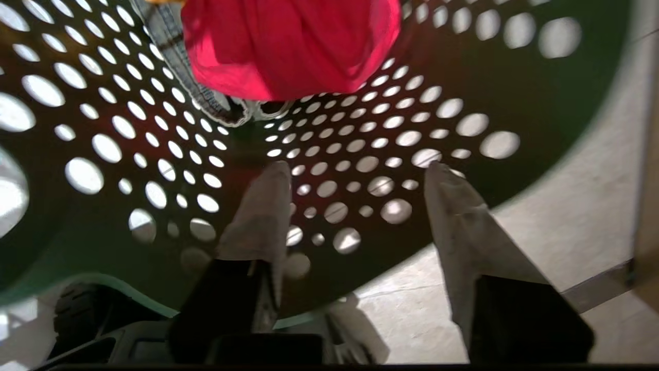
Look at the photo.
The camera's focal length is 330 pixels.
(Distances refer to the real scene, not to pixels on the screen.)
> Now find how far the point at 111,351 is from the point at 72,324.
~165 mm
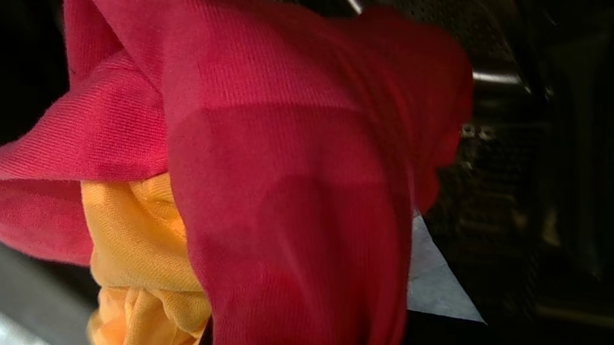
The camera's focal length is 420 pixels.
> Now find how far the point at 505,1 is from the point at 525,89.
~103 mm
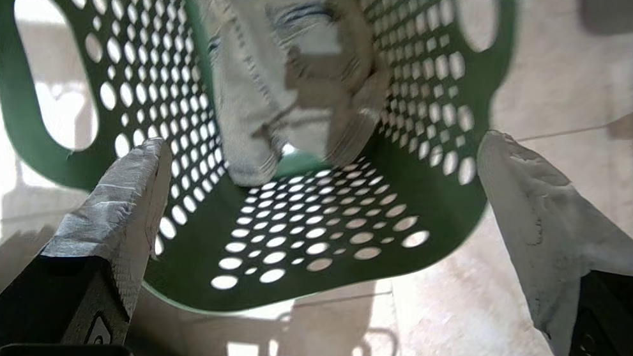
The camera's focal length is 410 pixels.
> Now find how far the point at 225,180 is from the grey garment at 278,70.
~151 mm
